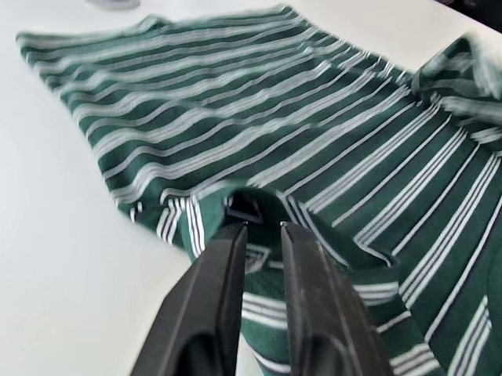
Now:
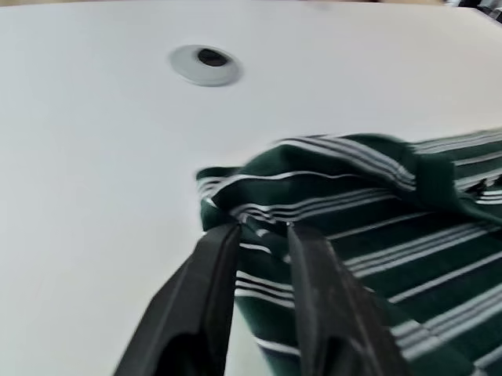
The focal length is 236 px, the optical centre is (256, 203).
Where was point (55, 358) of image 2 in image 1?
[23, 119]
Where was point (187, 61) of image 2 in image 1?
out of view
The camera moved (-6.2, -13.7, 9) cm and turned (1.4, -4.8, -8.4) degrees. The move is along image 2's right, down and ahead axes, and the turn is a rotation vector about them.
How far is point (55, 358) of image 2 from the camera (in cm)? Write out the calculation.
Same point in image 1: (23, 119)
Lens distortion: small
Corrected for the turn = (23, 119) rotated by (-1.4, 4.8, 8.4) degrees = (74, 102)
Disparity in y = 102 - 358 = -256 px
Pixels from centre = 102 - 203 = -101 px
Depth = (focal length * move down - pixels from centre * move ahead) / disparity = (236 * (-13.7) - (-101) * 9) / (-256) = (-3233.2 - (-909)) / (-256) = -2324.2 / (-256) = 9.1 cm
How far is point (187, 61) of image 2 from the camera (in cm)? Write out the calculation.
Same point in image 1: out of view, so can't triangulate
Estimated depth ≈ 20.8 cm
